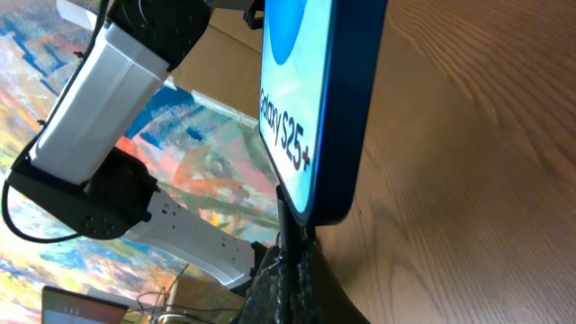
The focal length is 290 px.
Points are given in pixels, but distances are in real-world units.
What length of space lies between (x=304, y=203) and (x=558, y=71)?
0.431m

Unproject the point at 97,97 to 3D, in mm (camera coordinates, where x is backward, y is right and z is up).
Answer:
(-241, -156, 52)

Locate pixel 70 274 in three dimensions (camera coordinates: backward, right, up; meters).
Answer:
(-1.479, -1.099, -0.586)

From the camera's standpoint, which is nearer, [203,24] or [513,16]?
[203,24]

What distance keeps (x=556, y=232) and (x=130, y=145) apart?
1.085m

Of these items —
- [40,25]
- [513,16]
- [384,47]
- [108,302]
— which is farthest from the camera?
[108,302]

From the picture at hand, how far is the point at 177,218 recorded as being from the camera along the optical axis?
394mm

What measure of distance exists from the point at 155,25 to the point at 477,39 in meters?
0.467

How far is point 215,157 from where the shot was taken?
106.3 centimetres

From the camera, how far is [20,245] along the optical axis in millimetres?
1314

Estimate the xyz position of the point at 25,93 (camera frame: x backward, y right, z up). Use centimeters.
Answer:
(-85.8, -77.0, 20.0)

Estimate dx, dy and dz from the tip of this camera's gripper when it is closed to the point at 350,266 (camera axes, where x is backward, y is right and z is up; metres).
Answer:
(-0.408, 0.113, -0.149)

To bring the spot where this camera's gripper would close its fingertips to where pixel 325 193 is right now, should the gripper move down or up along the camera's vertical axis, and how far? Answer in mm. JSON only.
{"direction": "up", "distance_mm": 30}

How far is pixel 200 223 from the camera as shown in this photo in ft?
1.385

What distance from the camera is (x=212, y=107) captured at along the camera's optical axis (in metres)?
0.932

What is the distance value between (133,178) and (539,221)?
455 millimetres

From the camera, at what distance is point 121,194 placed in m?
0.342

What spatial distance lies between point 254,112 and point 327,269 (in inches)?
35.02

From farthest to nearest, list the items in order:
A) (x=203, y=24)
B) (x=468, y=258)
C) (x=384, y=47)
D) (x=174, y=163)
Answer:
1. (x=174, y=163)
2. (x=384, y=47)
3. (x=468, y=258)
4. (x=203, y=24)

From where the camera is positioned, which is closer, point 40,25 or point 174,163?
point 40,25

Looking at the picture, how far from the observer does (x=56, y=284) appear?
5.017ft

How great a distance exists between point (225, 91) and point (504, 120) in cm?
71.0

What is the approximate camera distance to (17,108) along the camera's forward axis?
2.910ft

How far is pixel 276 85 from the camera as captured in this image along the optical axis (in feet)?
0.258

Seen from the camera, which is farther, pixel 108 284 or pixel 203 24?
pixel 108 284

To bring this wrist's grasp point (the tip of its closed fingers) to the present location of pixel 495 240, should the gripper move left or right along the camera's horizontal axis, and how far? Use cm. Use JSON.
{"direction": "right", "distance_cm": 23.4}

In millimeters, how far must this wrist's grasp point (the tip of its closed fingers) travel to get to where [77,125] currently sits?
253
